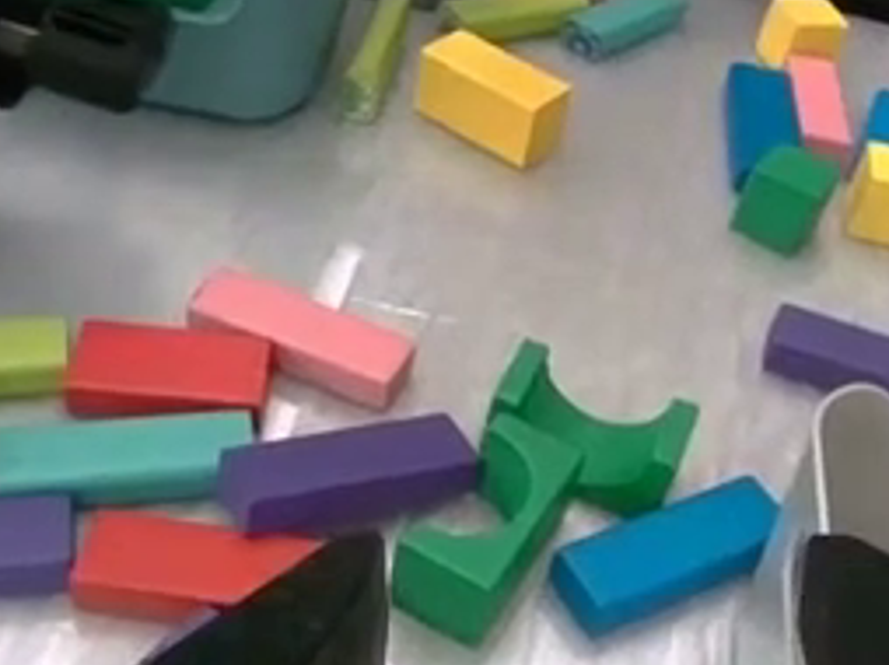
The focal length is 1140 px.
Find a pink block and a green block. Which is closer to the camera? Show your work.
Pink block: pixel (351, 355), depth ≈ 37.1 cm
Green block: pixel (460, 572), depth ≈ 30.1 cm
Compare the depths: 30.1 < 37.1
Closer: green block
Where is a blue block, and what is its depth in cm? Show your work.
Pixel: (684, 547)
Edges: (651, 513), (686, 597)
Size in the image = √((686 - 651)² + (597 - 513)²) = 91 px
Real size ≈ 2.7 cm
Depth = focal length × real size / size in the image = 1140 × 2.7 / 91 = 33.8 cm
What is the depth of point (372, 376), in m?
0.366
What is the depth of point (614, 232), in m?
0.464
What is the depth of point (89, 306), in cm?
38.9
